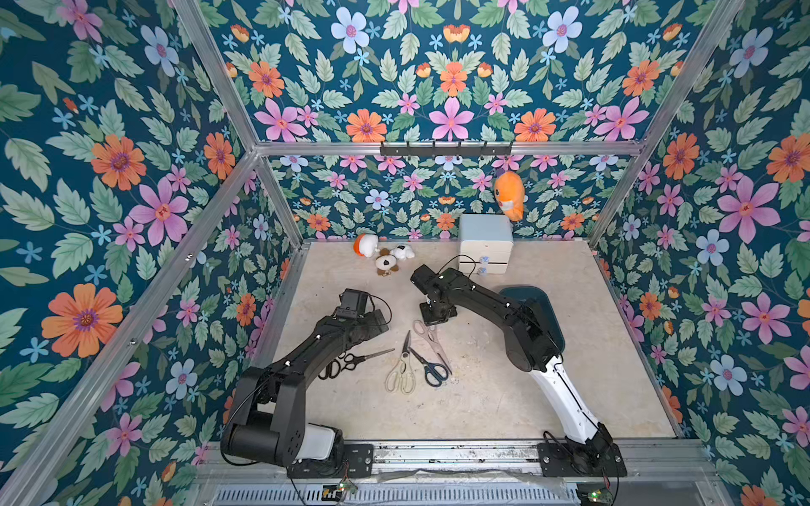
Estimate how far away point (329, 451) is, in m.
0.64
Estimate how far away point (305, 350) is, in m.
0.54
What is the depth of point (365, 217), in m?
1.18
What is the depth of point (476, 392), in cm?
86.3
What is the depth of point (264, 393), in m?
0.47
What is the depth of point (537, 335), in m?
0.64
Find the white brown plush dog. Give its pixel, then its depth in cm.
(386, 262), 111.3 cm
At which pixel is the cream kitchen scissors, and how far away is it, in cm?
(402, 378), 87.8 cm
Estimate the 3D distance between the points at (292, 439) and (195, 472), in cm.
53.0
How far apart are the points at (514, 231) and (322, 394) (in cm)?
90.0
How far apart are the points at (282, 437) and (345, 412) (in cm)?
43.5
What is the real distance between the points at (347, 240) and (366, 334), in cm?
56.6
